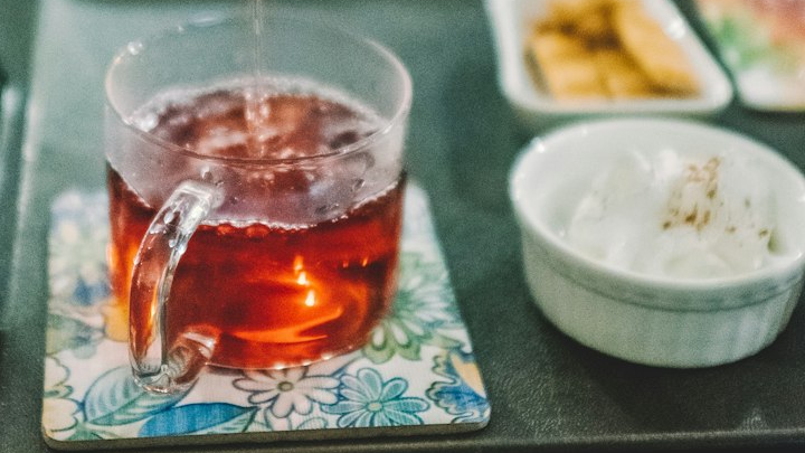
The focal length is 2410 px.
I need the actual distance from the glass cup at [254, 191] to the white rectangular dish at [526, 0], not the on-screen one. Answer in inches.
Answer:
I'd say 8.5 inches.
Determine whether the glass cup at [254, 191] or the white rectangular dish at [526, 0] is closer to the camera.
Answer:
It's the glass cup.
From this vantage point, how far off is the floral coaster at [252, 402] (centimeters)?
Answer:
Depth: 57.4 centimeters.
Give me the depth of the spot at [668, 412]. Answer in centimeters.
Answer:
The spot at [668, 412] sits about 57.6 centimeters away.
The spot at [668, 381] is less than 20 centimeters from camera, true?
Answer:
no
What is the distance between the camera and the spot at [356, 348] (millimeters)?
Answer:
It's roughly 596 millimeters from the lens.
